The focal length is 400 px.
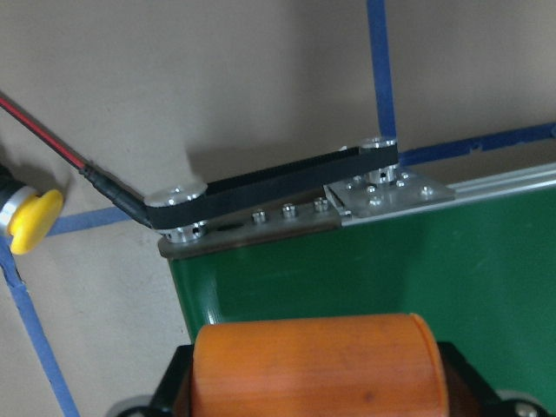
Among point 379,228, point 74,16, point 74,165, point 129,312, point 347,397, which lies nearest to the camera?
point 347,397

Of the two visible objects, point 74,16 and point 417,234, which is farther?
point 74,16

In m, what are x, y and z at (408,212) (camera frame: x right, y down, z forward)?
(0.057, 0.001, 0.178)

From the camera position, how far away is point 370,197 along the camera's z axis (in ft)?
0.63

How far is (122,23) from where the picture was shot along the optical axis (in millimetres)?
208

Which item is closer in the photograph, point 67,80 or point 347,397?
point 347,397

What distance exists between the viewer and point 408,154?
9.58 inches

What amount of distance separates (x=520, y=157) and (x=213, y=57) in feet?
0.64

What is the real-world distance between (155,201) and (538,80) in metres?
0.23

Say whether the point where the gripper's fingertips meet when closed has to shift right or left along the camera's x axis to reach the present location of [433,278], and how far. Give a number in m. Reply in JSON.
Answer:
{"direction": "right", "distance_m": 0.060}

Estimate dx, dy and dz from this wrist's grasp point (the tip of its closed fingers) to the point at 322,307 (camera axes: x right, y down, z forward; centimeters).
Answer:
(0.7, -1.2, 2.7)

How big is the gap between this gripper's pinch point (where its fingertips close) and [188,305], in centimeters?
6.0

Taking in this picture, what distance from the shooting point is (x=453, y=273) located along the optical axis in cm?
18.9

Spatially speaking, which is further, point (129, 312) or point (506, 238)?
point (129, 312)

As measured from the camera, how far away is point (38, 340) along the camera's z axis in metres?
0.26

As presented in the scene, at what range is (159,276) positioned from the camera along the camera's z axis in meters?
0.25

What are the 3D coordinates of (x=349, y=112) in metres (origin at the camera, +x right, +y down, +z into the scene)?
(0.040, -0.056, 0.233)

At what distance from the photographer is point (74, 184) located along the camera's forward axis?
23.1 cm

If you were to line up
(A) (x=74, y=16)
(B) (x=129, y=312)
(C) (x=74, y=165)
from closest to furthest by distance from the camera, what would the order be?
(A) (x=74, y=16) → (C) (x=74, y=165) → (B) (x=129, y=312)

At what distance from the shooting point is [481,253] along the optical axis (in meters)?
0.19

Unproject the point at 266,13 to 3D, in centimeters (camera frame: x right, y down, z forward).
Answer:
(-0.7, -10.4, 21.3)

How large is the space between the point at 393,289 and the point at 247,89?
13.1 centimetres

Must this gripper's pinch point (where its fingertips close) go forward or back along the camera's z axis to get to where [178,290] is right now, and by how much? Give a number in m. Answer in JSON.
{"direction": "forward", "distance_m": 0.021}

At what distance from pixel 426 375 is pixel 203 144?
164 millimetres

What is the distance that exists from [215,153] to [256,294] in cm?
9.1

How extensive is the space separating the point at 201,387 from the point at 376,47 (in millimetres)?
192

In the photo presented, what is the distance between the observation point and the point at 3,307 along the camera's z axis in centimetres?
24.9
